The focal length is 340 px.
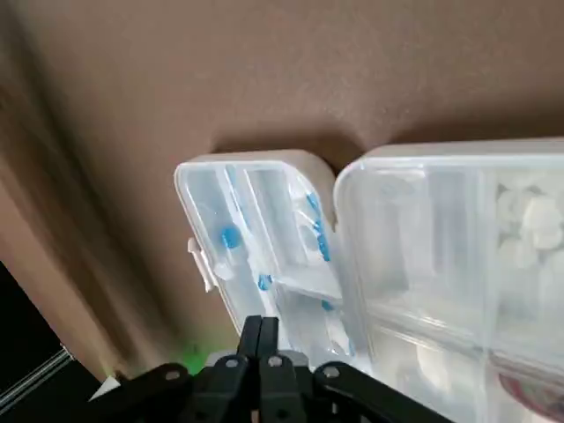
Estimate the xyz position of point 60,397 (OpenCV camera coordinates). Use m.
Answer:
(-0.685, 0.567, 1.042)

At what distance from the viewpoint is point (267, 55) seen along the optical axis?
0.355ft

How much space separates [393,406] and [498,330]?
1.36 inches

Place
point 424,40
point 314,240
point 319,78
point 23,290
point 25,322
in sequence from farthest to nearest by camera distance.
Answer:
point 25,322, point 23,290, point 314,240, point 319,78, point 424,40

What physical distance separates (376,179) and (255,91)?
0.056m

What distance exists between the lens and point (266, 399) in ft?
0.273

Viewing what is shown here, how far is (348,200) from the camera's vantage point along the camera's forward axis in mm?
97

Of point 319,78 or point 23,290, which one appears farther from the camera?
point 23,290

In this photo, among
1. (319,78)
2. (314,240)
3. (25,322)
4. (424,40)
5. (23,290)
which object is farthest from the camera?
(25,322)

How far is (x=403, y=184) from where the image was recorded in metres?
0.087

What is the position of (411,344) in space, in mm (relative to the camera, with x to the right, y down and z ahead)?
(42, 43, 110)

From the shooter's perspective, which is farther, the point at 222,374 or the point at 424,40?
the point at 222,374

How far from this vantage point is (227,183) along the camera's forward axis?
151mm

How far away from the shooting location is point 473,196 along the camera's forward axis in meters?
0.078

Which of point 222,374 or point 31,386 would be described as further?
point 31,386

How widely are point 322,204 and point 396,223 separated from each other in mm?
24

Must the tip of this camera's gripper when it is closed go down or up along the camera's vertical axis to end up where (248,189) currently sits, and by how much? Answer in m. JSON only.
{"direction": "up", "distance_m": 0.064}

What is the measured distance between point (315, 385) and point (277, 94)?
0.304ft

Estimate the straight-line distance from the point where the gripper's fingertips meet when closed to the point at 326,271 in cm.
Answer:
4.5

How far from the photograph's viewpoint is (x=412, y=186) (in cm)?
8.5

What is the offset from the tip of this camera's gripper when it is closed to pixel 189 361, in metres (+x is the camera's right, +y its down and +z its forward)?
(-0.082, 0.090, 0.173)

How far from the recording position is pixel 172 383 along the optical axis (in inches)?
3.89

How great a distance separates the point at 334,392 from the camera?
0.095 meters

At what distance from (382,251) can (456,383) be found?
0.050 meters

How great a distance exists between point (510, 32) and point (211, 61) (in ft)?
0.302

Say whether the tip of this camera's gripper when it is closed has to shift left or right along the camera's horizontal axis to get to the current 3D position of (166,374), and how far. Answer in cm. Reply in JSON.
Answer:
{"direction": "left", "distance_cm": 2.7}

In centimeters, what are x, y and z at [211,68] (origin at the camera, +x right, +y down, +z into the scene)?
(-2.6, -5.3, 12.5)
